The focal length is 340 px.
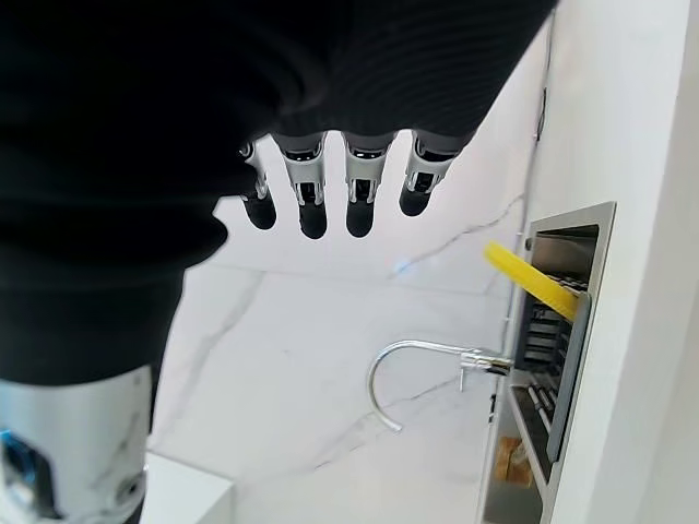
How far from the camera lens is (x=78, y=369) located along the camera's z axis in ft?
0.18

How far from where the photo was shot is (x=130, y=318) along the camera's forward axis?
5.8 centimetres

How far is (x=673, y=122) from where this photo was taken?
254 millimetres

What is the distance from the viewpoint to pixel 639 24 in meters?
0.31

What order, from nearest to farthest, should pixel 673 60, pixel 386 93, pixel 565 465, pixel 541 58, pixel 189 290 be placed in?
pixel 386 93, pixel 673 60, pixel 565 465, pixel 541 58, pixel 189 290

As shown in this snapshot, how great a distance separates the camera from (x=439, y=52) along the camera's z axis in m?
0.06

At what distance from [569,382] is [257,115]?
1.429 ft

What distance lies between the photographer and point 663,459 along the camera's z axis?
293 millimetres

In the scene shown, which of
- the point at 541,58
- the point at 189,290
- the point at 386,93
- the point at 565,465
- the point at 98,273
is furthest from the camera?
the point at 189,290

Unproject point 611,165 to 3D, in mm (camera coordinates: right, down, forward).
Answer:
(283, -118, 350)

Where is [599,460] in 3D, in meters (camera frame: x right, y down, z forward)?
(0.232, 0.158, 0.299)

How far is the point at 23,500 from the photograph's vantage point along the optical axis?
6.0 centimetres

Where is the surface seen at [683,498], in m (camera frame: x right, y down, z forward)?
(0.315, 0.198, 0.299)

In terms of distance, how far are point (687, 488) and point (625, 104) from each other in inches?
14.34

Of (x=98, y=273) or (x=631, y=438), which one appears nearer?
(x=98, y=273)

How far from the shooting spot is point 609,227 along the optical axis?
332mm

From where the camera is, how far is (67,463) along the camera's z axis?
0.06 metres

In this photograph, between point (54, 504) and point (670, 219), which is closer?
point (54, 504)

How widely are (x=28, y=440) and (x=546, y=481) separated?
54.3 cm

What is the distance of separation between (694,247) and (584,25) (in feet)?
1.40

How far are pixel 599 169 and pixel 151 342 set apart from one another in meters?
0.48

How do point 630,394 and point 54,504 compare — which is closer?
point 54,504
